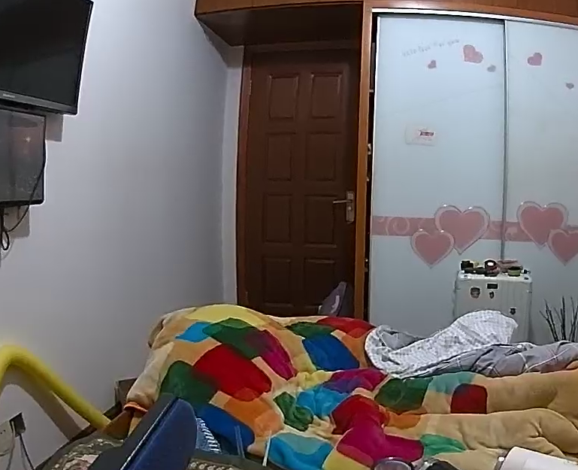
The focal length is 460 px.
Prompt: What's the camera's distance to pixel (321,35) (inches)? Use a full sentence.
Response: The range from the camera to pixel (321,35) is 112 in.

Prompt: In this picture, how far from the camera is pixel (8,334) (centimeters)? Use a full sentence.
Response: Relative to the camera, pixel (8,334) sits at a depth of 128 cm.

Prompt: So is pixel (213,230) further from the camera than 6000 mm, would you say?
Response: no

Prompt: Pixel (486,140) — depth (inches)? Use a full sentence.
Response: Pixel (486,140) sits 86 in from the camera.

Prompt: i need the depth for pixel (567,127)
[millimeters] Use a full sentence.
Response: Pixel (567,127) lies at roughly 2066 mm from the camera.

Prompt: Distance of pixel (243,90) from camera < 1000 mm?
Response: no

